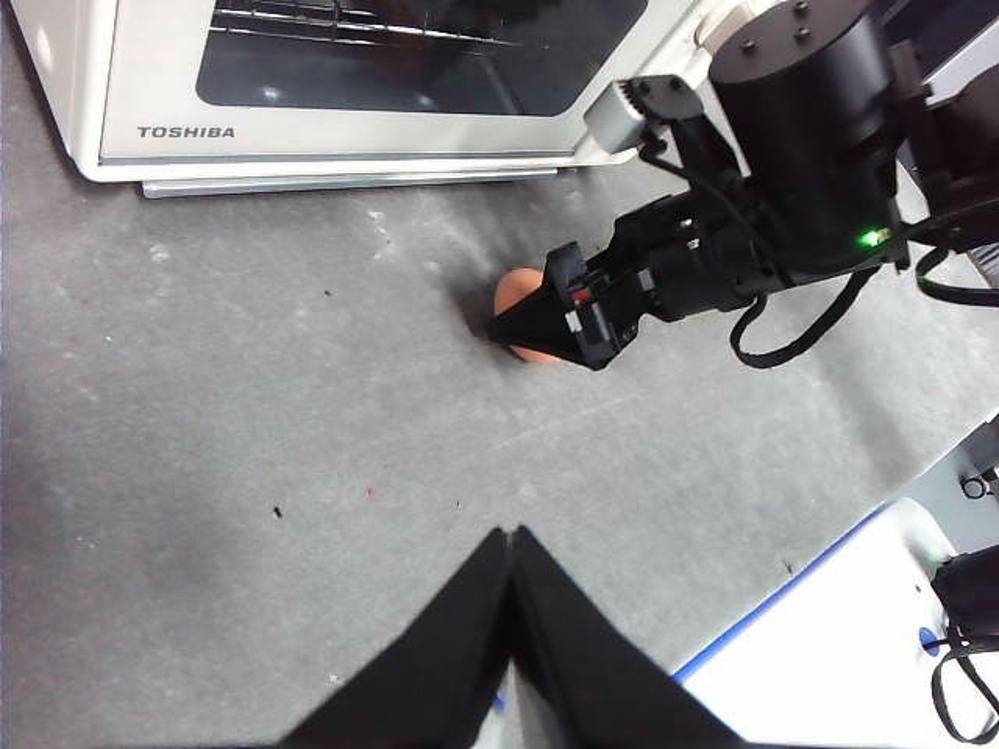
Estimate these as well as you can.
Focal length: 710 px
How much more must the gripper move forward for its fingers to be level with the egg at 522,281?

11.9 in

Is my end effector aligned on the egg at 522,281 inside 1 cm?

no

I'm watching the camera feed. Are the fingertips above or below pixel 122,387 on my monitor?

below

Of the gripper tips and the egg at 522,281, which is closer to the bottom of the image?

the gripper tips

